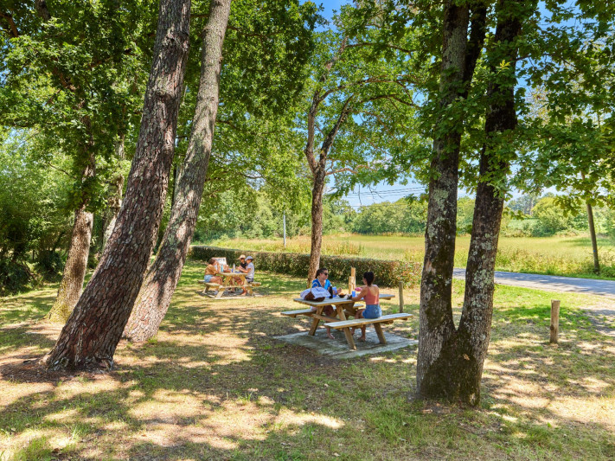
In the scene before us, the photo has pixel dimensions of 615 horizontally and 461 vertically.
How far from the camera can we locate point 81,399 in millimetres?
4171

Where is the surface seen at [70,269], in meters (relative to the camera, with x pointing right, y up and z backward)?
(-5.31, -0.87, -8.35)

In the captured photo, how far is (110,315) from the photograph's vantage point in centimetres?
496

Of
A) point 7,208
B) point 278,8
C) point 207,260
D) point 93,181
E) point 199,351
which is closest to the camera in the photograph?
point 199,351

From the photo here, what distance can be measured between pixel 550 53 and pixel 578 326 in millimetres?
6820

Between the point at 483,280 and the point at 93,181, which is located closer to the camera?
the point at 483,280

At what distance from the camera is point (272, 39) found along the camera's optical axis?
9978 mm

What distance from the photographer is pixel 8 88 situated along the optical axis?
738 cm

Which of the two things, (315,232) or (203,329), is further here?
(315,232)

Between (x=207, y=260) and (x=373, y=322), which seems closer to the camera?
(x=373, y=322)

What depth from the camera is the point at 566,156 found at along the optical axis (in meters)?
3.34

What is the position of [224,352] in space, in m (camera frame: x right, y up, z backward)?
(-1.43, -2.10, -6.49)

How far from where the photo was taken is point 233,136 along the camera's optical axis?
15183mm

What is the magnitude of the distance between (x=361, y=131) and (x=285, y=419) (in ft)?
39.5

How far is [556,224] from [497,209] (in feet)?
141

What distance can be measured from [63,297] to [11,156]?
939 centimetres

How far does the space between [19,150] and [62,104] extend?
9.37 m

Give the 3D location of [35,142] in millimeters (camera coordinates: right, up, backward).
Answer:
(-10379, 3358, -14154)

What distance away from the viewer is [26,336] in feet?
23.0

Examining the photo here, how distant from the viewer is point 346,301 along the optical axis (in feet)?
24.5

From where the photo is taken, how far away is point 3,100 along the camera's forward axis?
693 cm

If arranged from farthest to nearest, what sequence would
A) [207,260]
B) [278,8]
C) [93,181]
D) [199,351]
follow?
1. [207,260]
2. [278,8]
3. [93,181]
4. [199,351]

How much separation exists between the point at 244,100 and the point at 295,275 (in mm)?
11239
